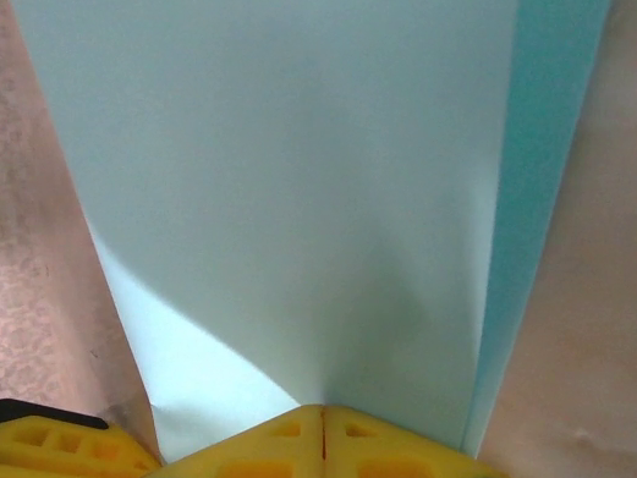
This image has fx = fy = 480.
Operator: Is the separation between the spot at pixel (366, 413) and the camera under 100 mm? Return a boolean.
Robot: True
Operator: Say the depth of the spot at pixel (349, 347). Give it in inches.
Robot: Its depth is about 3 in.
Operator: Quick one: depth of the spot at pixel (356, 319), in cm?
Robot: 8 cm.
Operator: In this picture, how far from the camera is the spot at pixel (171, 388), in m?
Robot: I'd say 0.15 m.
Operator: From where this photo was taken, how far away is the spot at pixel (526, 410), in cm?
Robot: Somewhere near 6 cm.
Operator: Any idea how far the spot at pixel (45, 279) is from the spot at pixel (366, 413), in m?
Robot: Estimated: 0.21 m.
